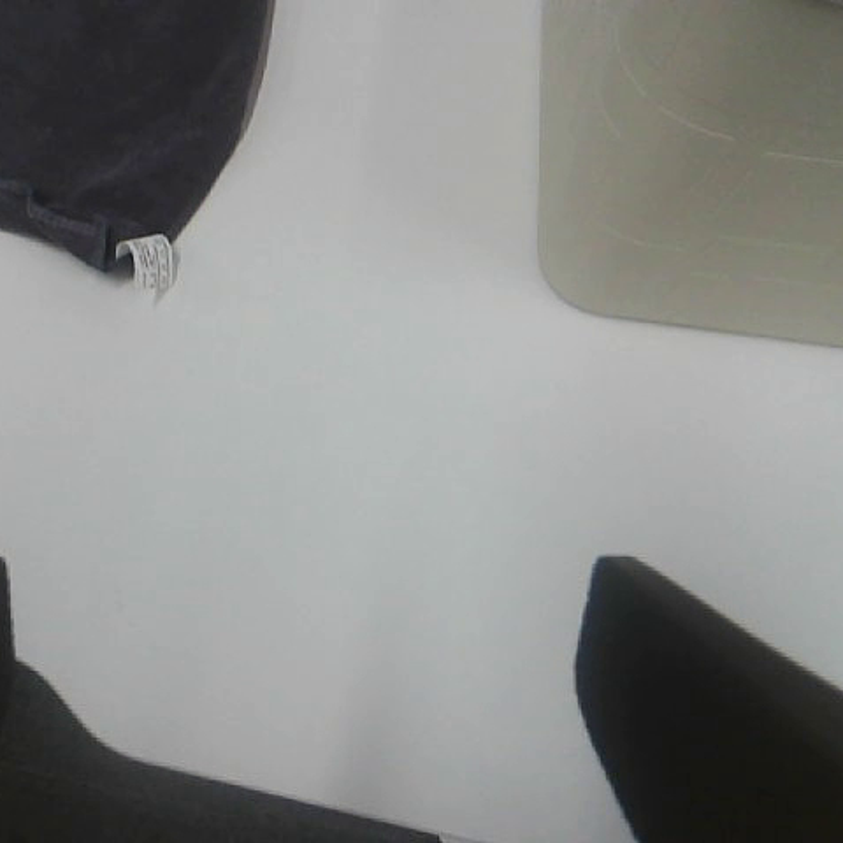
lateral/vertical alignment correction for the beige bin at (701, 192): right: 14.8 cm, up: 2.6 cm
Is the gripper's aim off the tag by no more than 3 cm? no
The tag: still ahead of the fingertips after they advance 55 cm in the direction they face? no
